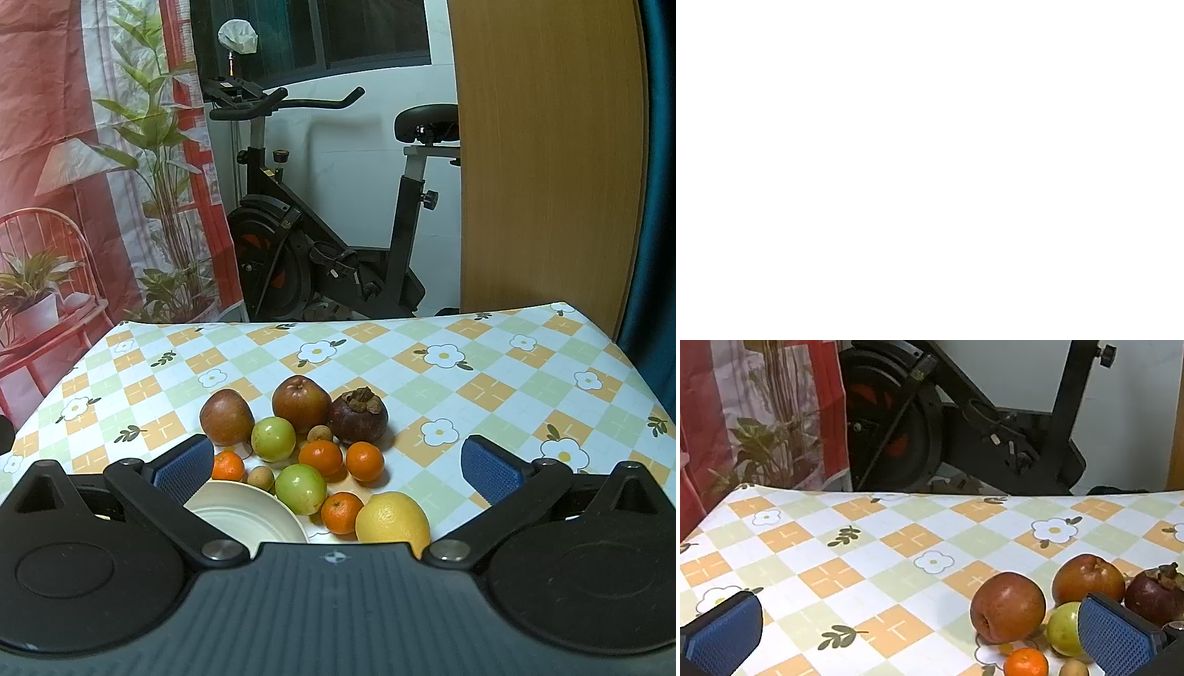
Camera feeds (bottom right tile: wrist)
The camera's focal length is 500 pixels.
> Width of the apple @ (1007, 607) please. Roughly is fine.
64 millimeters
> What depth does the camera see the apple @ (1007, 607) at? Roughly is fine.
389 millimeters
